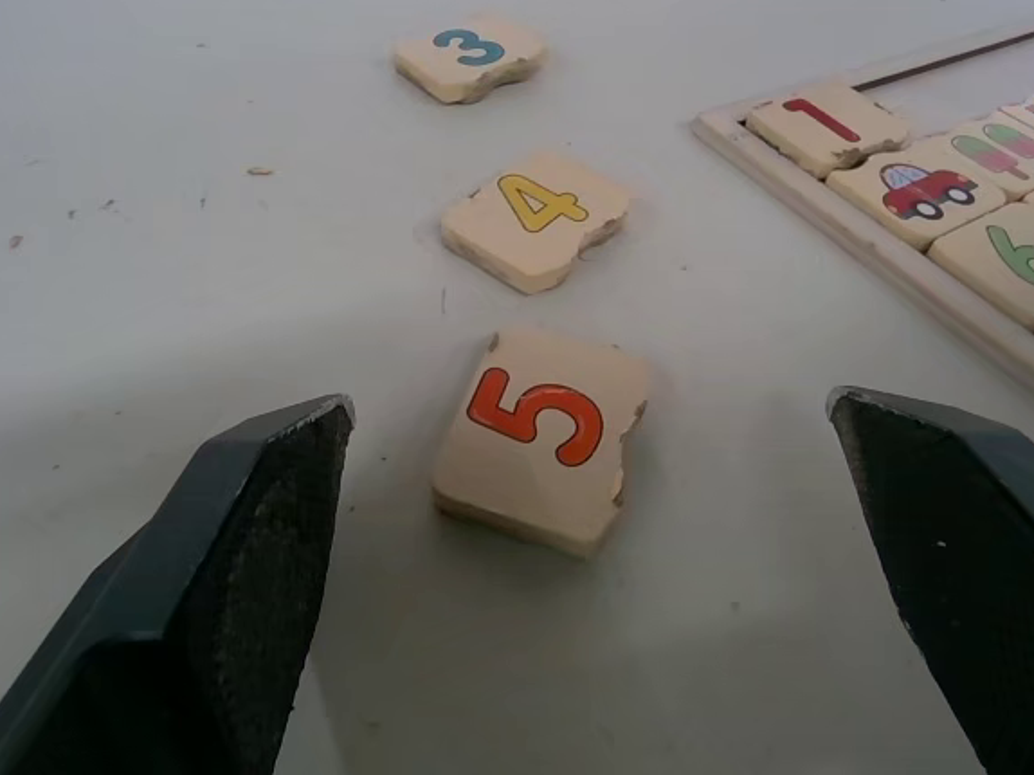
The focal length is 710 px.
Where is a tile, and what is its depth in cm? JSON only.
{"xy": [530, 464], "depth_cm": 10.4}
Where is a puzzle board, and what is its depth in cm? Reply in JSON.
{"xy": [890, 82], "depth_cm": 21.2}
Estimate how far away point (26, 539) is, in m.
0.096
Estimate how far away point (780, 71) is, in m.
0.210
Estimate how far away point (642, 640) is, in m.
0.095
